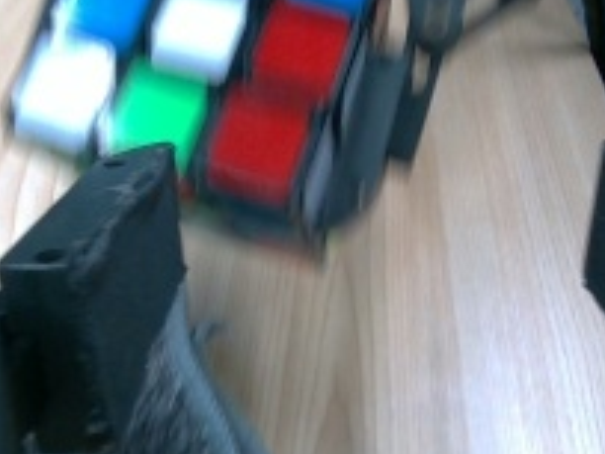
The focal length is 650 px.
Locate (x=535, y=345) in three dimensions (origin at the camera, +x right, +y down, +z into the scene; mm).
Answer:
(76, 39, 207)

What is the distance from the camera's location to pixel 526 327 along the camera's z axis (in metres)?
0.21

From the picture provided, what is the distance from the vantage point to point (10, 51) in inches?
12.50

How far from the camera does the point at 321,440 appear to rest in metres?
0.19

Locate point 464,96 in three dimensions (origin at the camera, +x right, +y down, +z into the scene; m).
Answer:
(0.073, -0.059, 0.285)

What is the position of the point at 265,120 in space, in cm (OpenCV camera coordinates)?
(-0.6, -1.8, 11.0)

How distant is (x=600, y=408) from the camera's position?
19.3 centimetres

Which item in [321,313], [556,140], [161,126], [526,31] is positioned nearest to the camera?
[161,126]

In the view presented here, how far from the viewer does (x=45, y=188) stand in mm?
259

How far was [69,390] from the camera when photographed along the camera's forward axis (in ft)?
0.25

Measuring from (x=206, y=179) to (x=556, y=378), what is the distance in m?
0.14

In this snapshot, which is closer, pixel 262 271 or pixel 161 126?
pixel 161 126

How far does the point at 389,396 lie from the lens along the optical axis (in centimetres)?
19.9

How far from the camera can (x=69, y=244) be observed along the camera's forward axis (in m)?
0.07

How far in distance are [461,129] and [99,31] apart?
188 mm

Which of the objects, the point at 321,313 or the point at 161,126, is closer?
the point at 161,126

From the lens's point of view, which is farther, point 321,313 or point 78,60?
point 321,313

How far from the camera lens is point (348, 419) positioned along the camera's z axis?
0.639 ft

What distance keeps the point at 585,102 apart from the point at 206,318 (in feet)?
0.63

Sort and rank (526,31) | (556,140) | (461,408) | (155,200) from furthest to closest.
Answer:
(526,31) > (556,140) > (461,408) > (155,200)

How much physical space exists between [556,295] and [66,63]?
6.81 inches

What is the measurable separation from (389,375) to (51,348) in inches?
5.72

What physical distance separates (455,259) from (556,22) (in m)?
0.17
